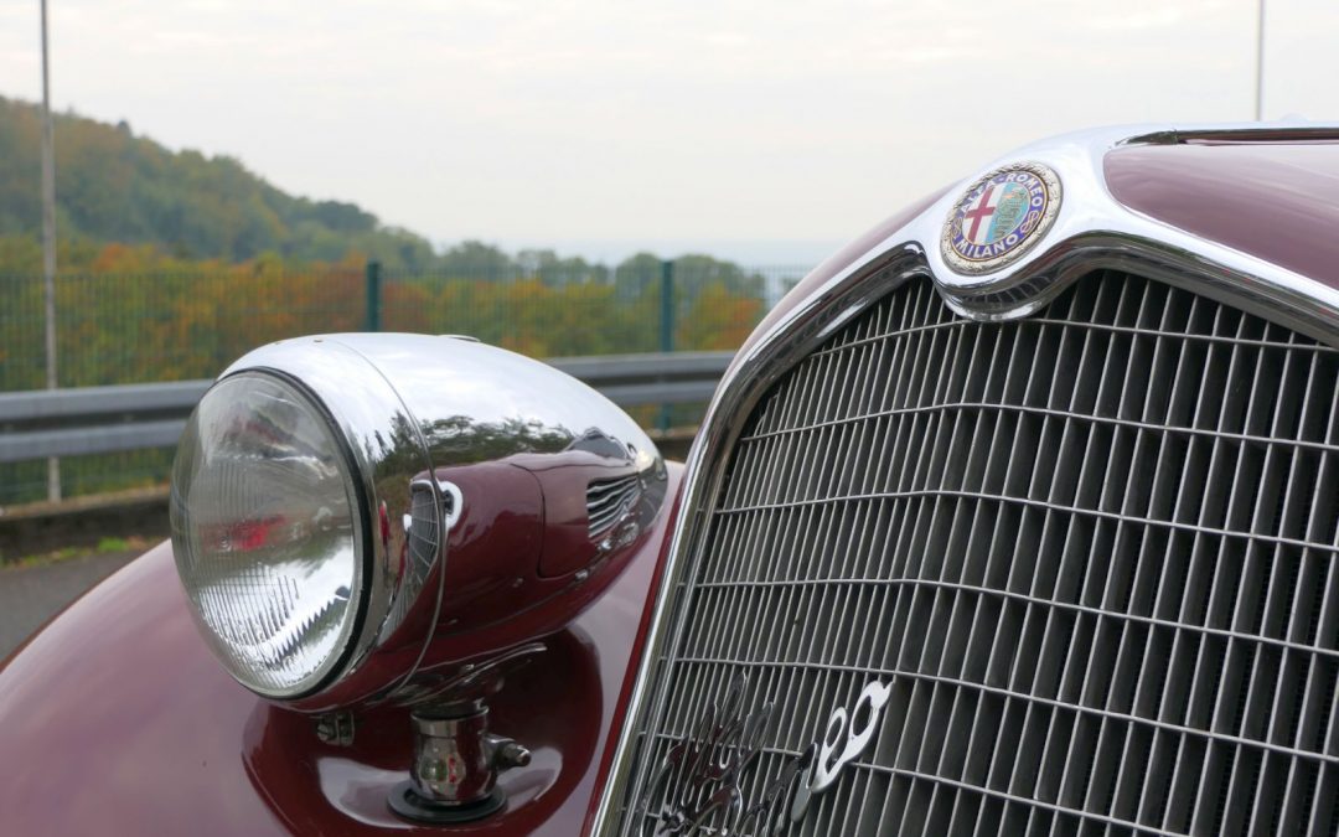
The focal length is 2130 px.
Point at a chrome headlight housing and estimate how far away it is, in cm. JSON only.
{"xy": [387, 512], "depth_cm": 114.3}
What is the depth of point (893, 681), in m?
1.054
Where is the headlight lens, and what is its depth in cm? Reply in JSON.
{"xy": [268, 532], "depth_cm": 117.1}
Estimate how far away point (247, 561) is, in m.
1.182
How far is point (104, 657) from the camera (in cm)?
130.6
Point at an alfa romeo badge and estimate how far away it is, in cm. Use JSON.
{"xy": [1001, 217], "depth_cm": 106.3}
